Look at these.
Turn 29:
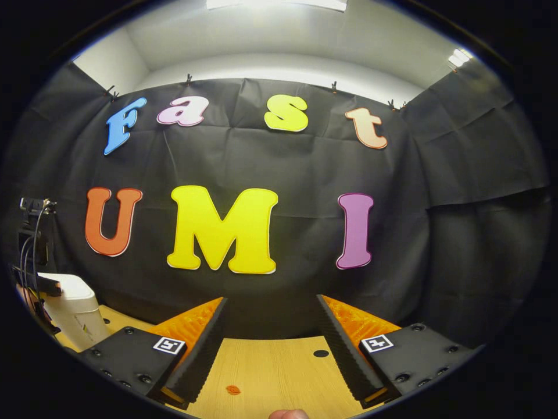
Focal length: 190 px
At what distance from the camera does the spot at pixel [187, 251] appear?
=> 525 millimetres
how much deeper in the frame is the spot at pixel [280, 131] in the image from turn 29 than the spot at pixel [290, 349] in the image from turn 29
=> 215 millimetres
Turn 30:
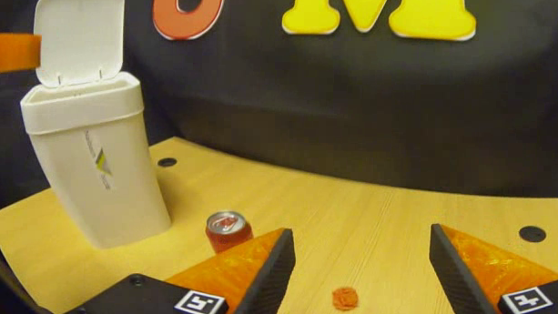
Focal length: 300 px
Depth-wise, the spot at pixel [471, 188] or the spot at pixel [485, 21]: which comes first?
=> The spot at pixel [485, 21]
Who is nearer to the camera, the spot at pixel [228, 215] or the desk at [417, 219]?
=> The spot at pixel [228, 215]
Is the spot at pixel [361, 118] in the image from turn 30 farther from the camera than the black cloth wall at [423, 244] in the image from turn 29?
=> No
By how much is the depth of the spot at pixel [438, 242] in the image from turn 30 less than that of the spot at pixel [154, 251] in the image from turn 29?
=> 380 millimetres
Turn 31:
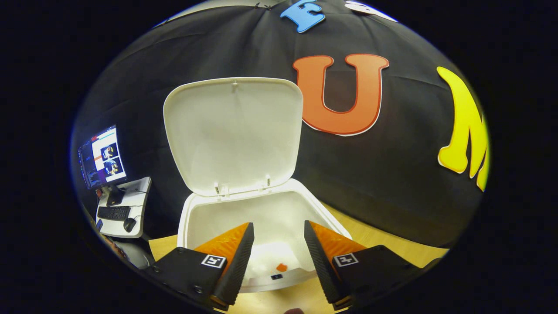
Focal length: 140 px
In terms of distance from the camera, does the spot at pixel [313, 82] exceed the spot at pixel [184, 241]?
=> Yes
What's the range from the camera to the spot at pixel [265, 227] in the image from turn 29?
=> 576 millimetres
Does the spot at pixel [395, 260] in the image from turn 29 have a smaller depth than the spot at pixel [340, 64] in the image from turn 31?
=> No
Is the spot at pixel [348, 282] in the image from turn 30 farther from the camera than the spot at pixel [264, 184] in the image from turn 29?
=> No
